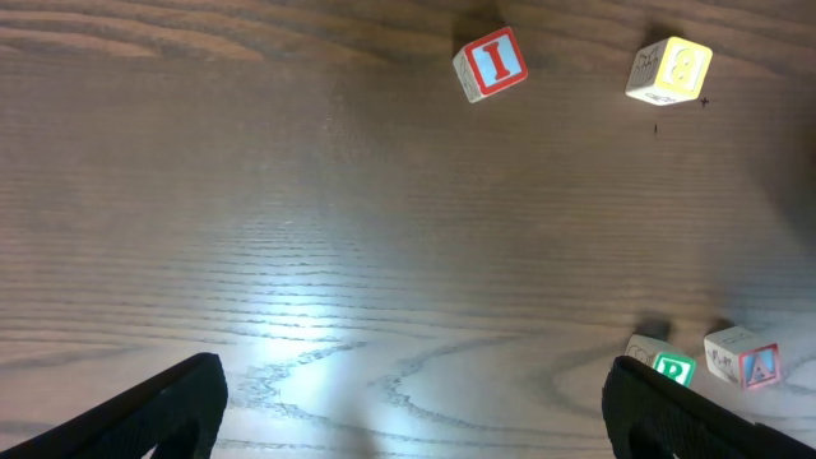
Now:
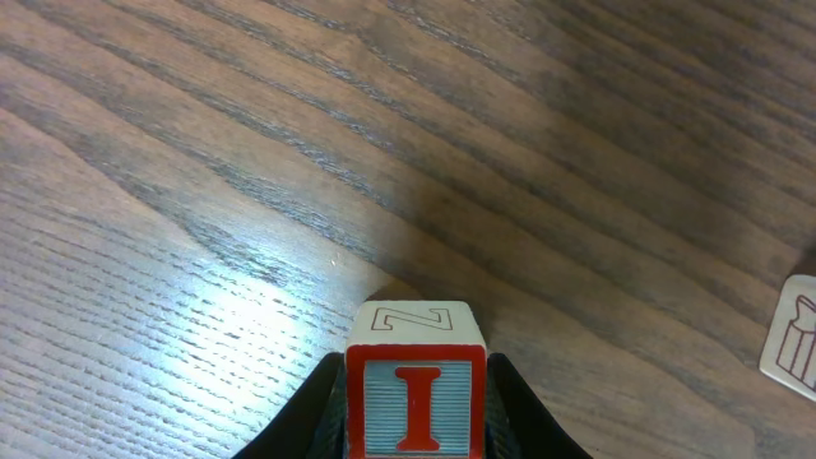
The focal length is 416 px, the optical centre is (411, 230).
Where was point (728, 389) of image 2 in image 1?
[622, 41]
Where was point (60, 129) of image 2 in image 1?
[306, 30]
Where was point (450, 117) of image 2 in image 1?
out of view
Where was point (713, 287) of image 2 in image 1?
out of view
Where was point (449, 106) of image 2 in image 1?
out of view
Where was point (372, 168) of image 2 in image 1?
out of view
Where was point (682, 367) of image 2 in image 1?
[600, 38]
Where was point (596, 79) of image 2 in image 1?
out of view
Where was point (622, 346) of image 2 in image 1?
[571, 37]
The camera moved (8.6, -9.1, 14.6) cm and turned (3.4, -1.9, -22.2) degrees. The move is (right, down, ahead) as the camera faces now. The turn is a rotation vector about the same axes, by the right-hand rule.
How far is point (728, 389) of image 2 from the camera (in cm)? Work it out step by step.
Same point in image 1: (622, 41)
Lens distortion: small
With the camera's turn undone = (622, 41) rotated by (-3.4, 1.9, 22.2) degrees = (687, 161)
Shift in y = 161 − 389 = -228 px
Pixels from centre = 161 − 230 = -69 px
Depth = (focal length × move down − pixels from centre × move ahead) ÷ shift = (416 × (-9.1) − (-69) × 14.6) ÷ (-228) = (-3785.6 − (-1007.4)) ÷ (-228) = -2778.2 ÷ (-228) = 12.2 cm
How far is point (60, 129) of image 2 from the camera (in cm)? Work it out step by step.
Same point in image 1: (306, 30)
Lens distortion: small
With the camera's turn undone = (306, 30) rotated by (-3.4, 1.9, 22.2) degrees = (399, 39)
Shift in x = 399 − 60 = 339 px
Pixels from centre = 399 − 411 = -12 px
Depth = (focal length × move right − pixels from centre × move ahead) ÷ shift = (416 × 8.6 − (-12) × 14.6) ÷ 339 = (3577.6 − (-175.2)) ÷ 339 = 3752.8 ÷ 339 = 11.1 cm
